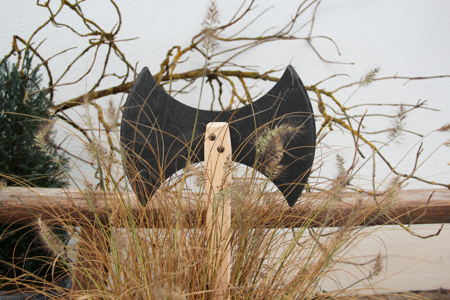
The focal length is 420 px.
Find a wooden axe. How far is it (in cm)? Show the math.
Pixel: (183, 136)
Edge pixels: (120, 135), (314, 131)
Span in pixels = sqrt((314 - 120)^2 + (135 - 131)^2) = 194 px
Actual span ≈ 43.0 cm
Distance from the camera = focal length * actual span / span in pixels = 420 * 43.0 / 194 = 93.1 cm
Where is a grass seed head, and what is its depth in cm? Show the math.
Pixel: (49, 238)
Edge pixels: (37, 218), (60, 255)
Span in pixels = sqrt((60 - 37)^2 + (255 - 218)^2) = 44 px
Actual span ≈ 7.5 cm
Distance from the camera = focal length * actual span / span in pixels = 420 * 7.5 / 44 = 71.6 cm
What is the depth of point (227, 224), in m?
0.836
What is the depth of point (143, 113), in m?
0.908
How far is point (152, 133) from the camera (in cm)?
93.4
